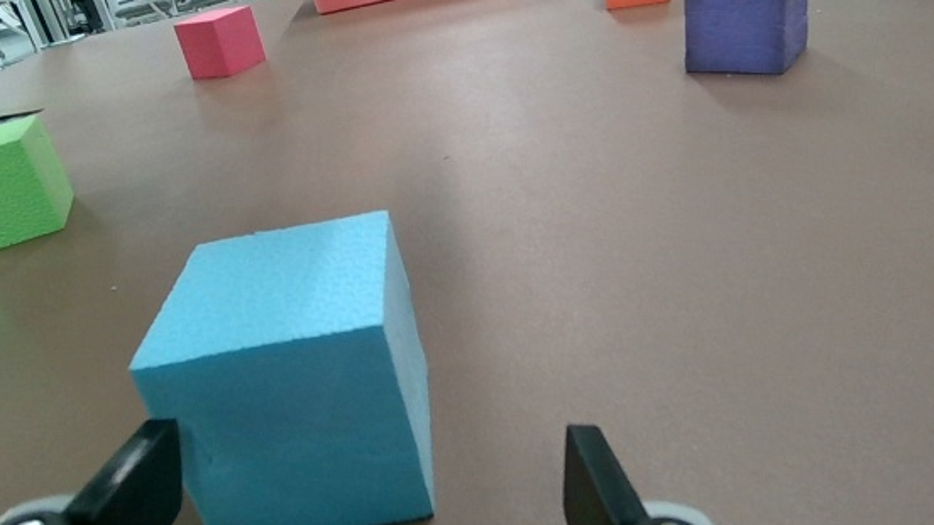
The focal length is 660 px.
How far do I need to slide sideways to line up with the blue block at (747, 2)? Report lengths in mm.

Approximately 206 mm to the right.

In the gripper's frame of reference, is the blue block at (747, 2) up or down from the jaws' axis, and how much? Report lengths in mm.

Go 149 mm up.

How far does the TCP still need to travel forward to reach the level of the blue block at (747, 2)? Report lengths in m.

0.238 m along the approach axis.

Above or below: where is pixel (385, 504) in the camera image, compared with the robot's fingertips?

Pixel (385, 504) appears below the robot's fingertips in the camera image.

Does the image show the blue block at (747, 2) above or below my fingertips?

In the image, the blue block at (747, 2) is above the fingertips.

